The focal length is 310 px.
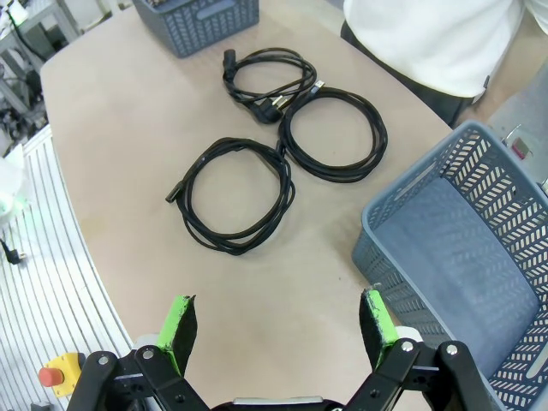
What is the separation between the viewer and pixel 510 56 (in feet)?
1.305

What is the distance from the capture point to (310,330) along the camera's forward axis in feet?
1.187

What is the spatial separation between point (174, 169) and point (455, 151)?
411 mm

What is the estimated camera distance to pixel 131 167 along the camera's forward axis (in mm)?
465

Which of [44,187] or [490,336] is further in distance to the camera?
[44,187]

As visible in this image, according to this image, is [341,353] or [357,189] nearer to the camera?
[341,353]

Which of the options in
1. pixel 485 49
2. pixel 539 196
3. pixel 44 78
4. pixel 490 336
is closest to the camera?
pixel 539 196

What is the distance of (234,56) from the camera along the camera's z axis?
1.643 feet

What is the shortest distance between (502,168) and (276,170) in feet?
1.028

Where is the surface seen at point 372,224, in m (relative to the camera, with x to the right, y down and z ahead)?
(0.119, 0.016, 0.362)

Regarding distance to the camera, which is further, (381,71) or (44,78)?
(44,78)

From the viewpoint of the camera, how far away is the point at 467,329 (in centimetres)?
34.3

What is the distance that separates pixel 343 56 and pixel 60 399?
87.9 centimetres

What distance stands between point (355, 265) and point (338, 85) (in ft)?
1.030

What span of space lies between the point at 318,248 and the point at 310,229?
29mm

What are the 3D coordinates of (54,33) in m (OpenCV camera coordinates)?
(-1.417, -1.144, 1.385)

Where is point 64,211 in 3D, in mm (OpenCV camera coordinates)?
(-479, 1, 594)

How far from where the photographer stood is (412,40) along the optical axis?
430 mm

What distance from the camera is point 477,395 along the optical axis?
6.4 centimetres

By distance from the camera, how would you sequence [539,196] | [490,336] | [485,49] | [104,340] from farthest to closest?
[104,340] → [485,49] → [490,336] → [539,196]

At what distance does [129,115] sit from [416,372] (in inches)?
22.60

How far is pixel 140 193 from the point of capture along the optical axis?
0.446 m

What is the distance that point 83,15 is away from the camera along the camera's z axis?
147.8cm
